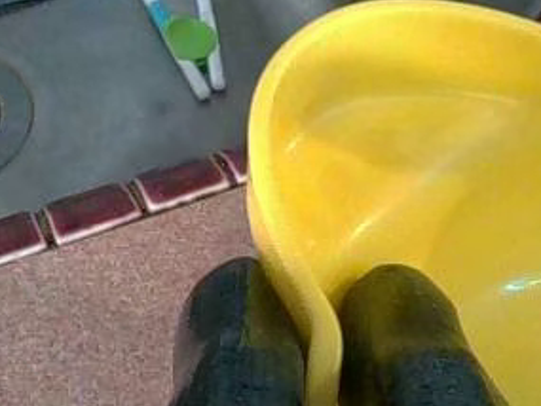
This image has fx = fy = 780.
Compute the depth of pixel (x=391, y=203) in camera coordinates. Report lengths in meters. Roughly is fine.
Looks like 0.12 meters.
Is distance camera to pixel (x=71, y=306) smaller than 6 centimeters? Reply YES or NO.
NO
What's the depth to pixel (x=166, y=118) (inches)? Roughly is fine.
15 inches or so.
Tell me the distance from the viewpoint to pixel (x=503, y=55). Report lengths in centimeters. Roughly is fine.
Estimated at 11 centimeters.
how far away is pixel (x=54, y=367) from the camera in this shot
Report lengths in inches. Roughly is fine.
5 inches, roughly.
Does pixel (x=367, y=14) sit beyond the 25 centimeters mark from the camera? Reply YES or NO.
NO
